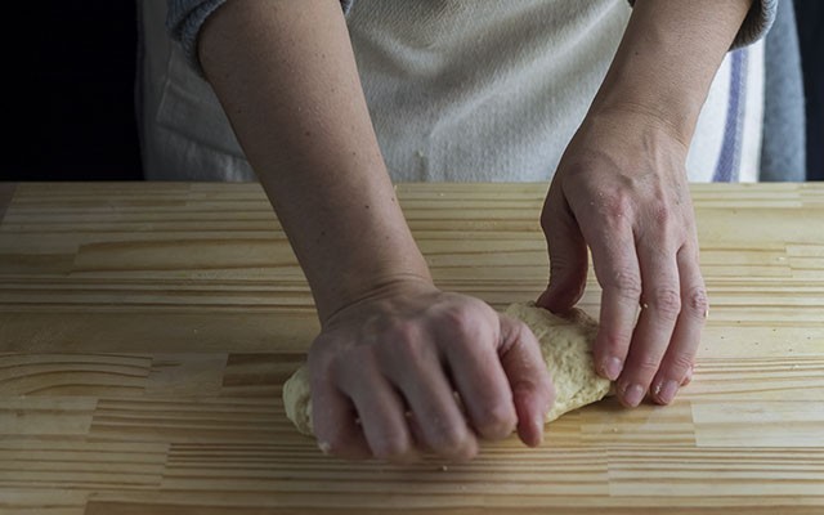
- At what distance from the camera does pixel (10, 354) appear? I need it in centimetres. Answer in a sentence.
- From where the picture was taken, pixel (10, 354) is about 95.0 centimetres away.
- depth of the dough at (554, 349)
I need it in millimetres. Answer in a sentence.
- Seen from the camera, the dough at (554, 349) lies at a depth of 910 millimetres.
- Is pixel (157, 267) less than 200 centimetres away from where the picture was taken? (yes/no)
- yes
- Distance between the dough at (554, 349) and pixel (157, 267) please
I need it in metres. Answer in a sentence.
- The vector from the dough at (554, 349) to pixel (157, 267) has a length of 0.236 metres.
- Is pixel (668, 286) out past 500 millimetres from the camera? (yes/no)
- yes
